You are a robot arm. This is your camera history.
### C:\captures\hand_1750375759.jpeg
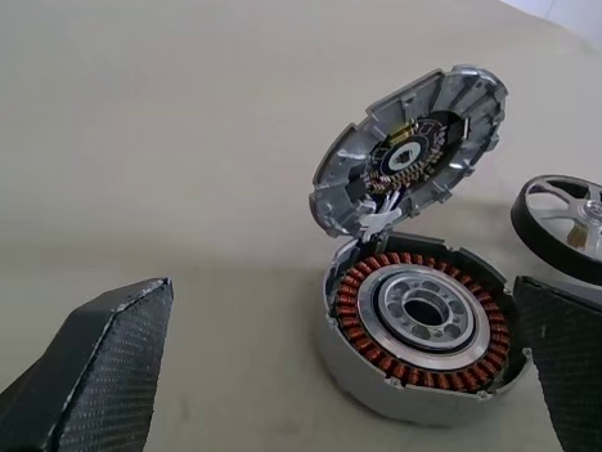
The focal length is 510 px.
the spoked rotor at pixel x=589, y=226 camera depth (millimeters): 284
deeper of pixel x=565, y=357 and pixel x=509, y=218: pixel x=509, y=218
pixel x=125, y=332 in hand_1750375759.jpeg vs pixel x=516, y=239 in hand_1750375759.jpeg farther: pixel x=516, y=239 in hand_1750375759.jpeg
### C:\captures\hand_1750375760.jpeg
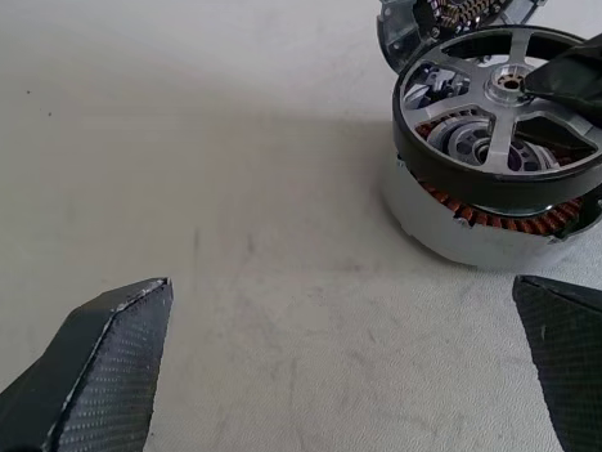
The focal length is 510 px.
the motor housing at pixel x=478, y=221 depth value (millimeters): 191
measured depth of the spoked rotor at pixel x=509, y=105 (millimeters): 184
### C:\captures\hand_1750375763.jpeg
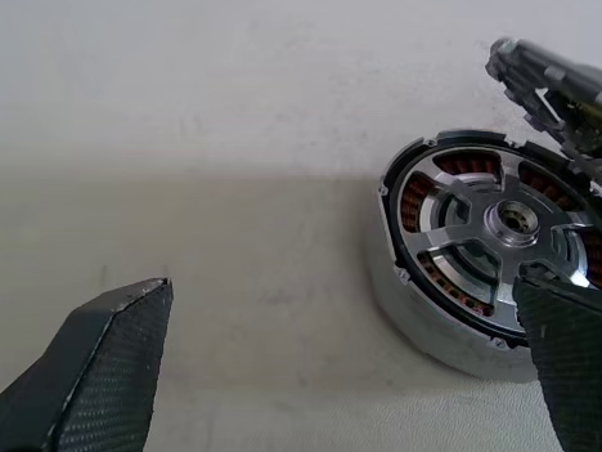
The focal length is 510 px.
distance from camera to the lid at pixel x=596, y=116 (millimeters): 142
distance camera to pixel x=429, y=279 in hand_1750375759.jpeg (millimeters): 234
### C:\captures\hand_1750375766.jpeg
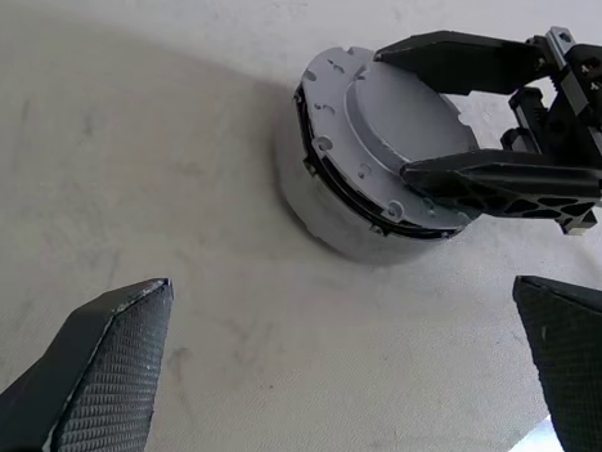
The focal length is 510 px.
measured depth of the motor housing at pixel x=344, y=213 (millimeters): 192
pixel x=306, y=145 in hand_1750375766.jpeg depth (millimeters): 191
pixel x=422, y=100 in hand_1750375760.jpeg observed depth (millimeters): 202
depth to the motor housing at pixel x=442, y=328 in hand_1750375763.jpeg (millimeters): 157
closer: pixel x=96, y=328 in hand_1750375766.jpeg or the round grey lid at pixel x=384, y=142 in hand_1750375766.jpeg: pixel x=96, y=328 in hand_1750375766.jpeg
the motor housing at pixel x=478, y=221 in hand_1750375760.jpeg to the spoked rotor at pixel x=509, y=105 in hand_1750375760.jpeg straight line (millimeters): 43
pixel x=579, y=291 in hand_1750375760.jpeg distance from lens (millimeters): 83
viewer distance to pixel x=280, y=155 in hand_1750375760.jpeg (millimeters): 233
